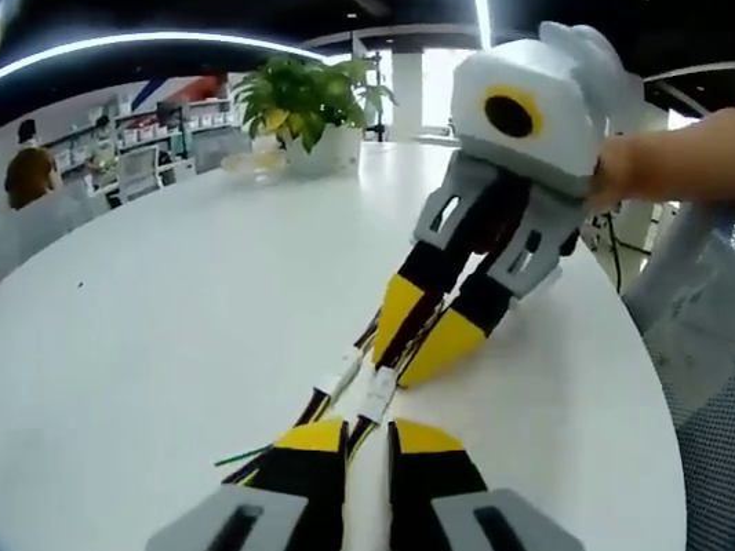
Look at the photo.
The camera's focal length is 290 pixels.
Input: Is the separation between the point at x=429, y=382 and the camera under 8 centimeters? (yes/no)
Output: No
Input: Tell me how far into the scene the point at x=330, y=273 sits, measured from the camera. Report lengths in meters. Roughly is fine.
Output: 0.25 meters
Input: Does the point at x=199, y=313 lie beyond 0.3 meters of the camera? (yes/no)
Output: No
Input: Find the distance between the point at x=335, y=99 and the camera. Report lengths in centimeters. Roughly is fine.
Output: 56 centimeters
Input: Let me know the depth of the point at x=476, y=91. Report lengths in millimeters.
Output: 103 millimeters
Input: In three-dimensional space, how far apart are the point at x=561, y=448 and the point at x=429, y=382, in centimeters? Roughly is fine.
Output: 8 centimeters
